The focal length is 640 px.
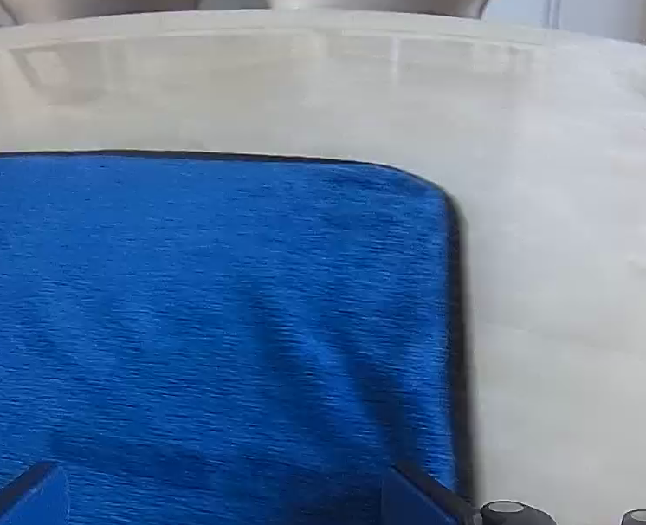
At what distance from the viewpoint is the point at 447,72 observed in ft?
1.46

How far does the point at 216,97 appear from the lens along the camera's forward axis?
15.51 inches

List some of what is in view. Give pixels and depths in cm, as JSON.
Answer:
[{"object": "towel", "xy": [138, 308], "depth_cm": 21.3}]

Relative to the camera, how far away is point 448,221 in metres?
0.26

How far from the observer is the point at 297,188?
0.921 ft

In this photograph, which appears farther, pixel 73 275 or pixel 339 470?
pixel 73 275

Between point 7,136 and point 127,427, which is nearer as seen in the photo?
point 127,427

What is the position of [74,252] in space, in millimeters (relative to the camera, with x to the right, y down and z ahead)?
(-96, -5, 240)

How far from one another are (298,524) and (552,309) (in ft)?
0.43

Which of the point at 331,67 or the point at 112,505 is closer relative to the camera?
the point at 112,505

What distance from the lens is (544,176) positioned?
0.32 m

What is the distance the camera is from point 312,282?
225mm

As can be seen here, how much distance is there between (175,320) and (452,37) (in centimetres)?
42.1

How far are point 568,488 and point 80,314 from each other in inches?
6.48

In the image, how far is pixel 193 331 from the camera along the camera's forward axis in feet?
0.67

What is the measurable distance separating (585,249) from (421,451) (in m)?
0.14

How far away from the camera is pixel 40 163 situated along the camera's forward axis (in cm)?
30.8

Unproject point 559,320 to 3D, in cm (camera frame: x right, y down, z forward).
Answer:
(8.6, 1.9, 22.4)
